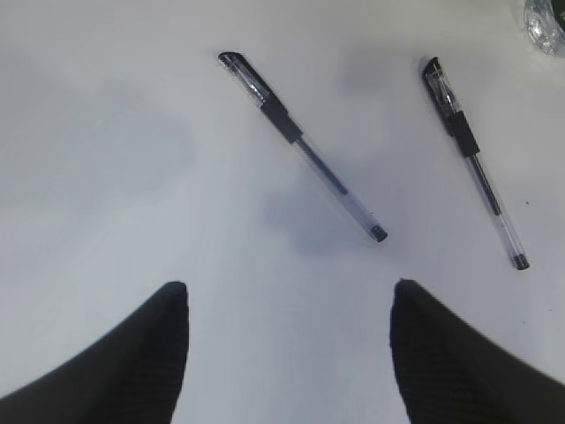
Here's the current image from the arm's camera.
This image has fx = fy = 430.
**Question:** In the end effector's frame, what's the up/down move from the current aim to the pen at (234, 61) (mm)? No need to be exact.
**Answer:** up: 55 millimeters

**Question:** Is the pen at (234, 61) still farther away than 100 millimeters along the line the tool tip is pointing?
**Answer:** yes

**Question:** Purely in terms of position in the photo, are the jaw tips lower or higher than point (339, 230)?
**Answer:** lower

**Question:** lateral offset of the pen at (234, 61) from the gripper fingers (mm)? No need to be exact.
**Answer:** left: 33 millimeters

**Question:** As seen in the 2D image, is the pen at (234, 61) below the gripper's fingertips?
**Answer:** no

